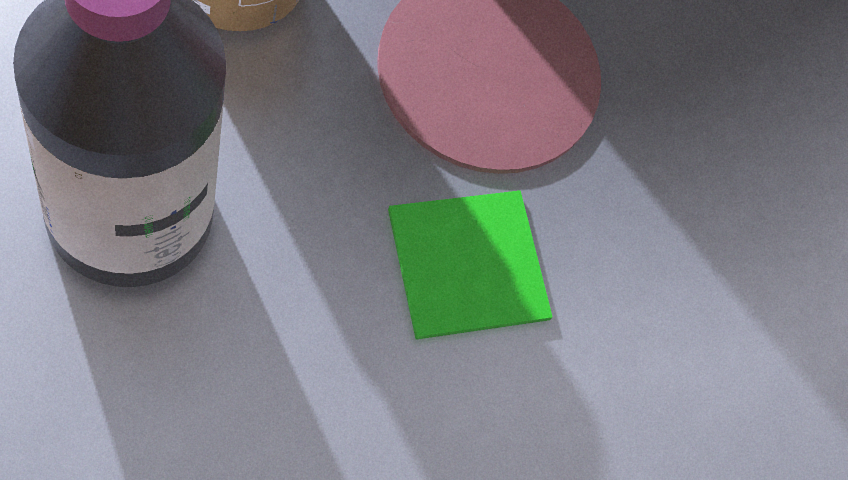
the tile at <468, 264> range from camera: 0.528 m
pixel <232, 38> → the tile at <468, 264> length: 0.140 m
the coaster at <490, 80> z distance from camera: 0.563 m
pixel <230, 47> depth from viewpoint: 0.550 m
